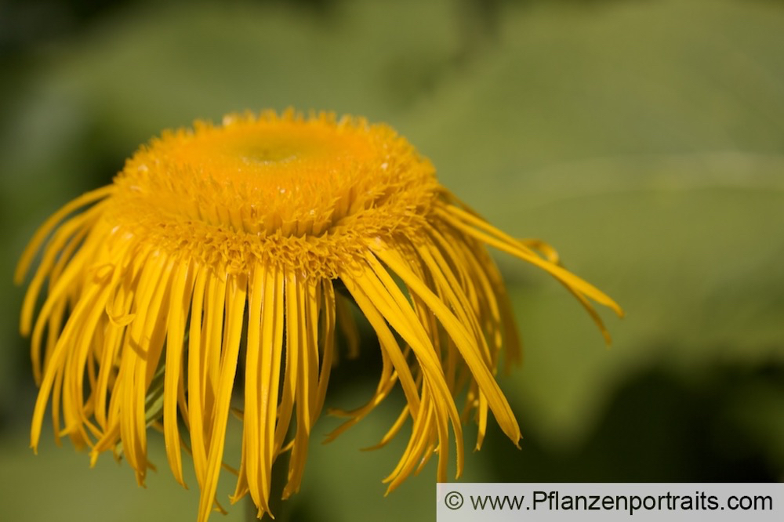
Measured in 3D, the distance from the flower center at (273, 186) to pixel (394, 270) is 16 mm.
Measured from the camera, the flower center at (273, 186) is 137 mm away.
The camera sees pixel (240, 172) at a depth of 141 mm.
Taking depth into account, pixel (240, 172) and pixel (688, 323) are 68 mm apart.
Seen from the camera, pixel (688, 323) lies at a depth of 174 mm.
